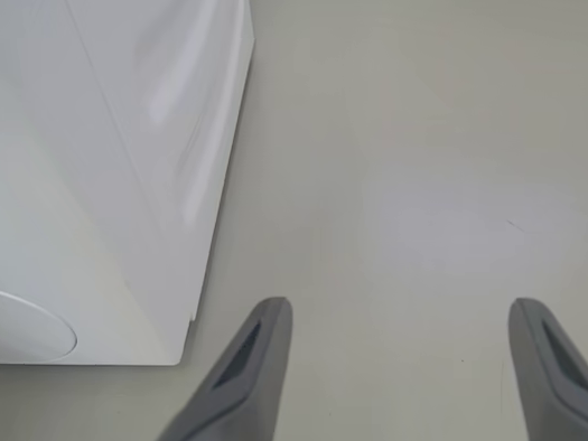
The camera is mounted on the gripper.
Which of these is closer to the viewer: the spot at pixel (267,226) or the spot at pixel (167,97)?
the spot at pixel (167,97)

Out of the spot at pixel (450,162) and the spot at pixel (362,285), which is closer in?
the spot at pixel (362,285)

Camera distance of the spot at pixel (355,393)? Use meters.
about 0.378 m

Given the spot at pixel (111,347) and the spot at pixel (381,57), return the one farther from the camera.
the spot at pixel (381,57)

